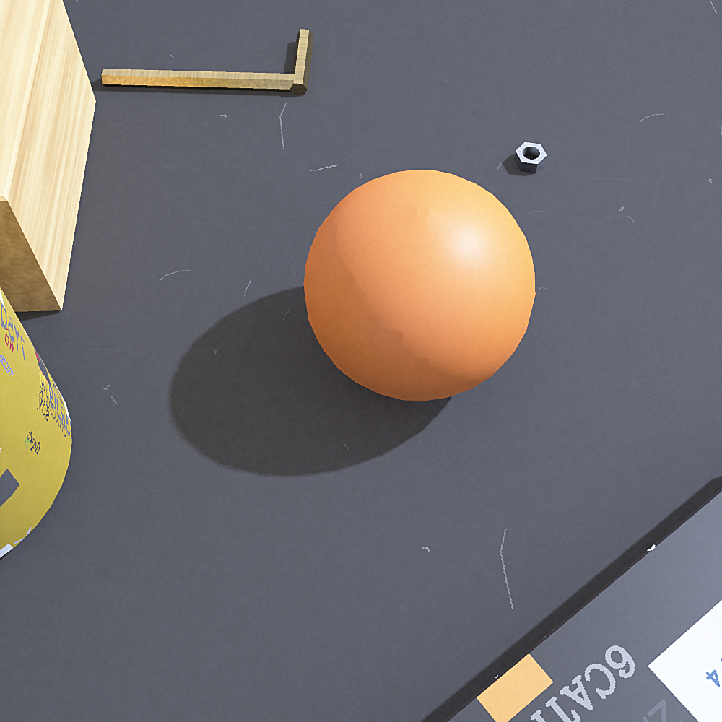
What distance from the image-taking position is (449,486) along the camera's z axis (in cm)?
28.9

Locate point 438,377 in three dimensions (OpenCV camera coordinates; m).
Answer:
(0.021, 0.005, 0.265)

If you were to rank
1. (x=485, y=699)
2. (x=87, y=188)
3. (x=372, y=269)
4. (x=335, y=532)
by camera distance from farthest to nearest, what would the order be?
(x=87, y=188)
(x=335, y=532)
(x=372, y=269)
(x=485, y=699)

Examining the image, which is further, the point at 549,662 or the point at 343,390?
the point at 343,390

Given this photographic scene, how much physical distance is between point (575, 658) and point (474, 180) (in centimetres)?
17.7

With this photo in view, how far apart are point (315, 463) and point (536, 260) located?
10.4 centimetres

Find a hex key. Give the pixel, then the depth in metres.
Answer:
(222,79), 0.370 metres

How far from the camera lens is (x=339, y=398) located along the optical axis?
30.5 cm

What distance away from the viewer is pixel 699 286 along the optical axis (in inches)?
12.77

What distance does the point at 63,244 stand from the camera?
326mm

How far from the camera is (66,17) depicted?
33.6cm

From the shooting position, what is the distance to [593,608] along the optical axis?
24.4cm

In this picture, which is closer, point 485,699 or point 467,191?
point 485,699

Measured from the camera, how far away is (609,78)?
1.231ft

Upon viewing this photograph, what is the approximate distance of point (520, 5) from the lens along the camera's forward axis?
0.397 metres

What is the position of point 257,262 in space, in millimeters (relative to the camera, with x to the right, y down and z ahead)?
(-35, -33, 333)

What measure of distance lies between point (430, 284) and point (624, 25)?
0.199m

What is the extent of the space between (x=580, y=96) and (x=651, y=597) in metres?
0.203
